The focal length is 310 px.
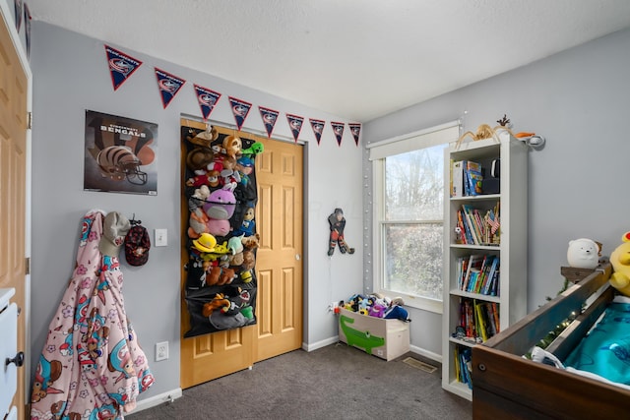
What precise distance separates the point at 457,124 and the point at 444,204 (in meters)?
0.75

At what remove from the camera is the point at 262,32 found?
1.88m

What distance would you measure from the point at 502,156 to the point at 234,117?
1.97 meters

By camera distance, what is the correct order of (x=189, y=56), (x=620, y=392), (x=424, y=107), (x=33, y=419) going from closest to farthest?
(x=620, y=392)
(x=33, y=419)
(x=189, y=56)
(x=424, y=107)

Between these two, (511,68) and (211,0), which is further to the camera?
(511,68)

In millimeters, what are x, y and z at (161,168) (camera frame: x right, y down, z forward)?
(-1053, -284, 2162)

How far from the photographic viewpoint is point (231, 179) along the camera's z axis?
7.87ft

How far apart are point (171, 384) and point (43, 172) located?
156cm

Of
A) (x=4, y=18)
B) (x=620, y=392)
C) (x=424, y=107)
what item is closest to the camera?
(x=620, y=392)

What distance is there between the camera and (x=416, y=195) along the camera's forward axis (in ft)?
9.89

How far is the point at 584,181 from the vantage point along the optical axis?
6.59ft

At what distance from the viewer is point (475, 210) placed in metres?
2.33

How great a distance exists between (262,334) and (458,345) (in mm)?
1594

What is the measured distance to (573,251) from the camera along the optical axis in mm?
1792

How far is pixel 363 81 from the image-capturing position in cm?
251

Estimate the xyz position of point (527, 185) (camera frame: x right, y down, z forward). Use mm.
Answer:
(1513, -176, 2242)

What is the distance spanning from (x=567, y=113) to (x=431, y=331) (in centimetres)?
199

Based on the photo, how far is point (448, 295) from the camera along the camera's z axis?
233 cm

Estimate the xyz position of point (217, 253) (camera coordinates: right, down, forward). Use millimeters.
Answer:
(-716, 316, 2297)

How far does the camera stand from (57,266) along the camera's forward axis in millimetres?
1782

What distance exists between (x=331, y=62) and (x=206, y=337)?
88.1 inches

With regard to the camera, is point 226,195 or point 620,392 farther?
point 226,195
